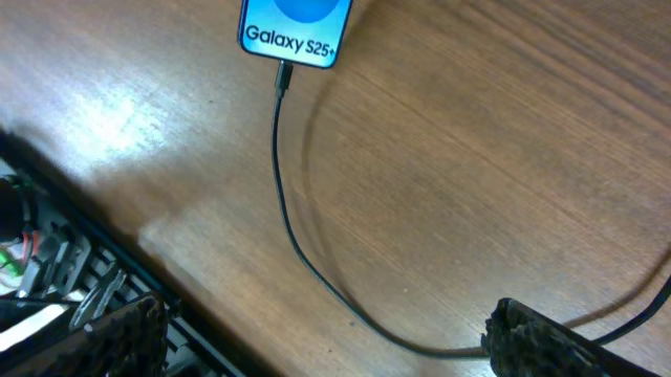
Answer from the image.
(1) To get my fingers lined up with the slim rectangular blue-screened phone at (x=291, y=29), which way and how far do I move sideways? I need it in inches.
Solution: Looks like 1.1 in to the left.
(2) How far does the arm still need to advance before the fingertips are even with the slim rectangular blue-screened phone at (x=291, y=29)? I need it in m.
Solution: Estimated 0.172 m.
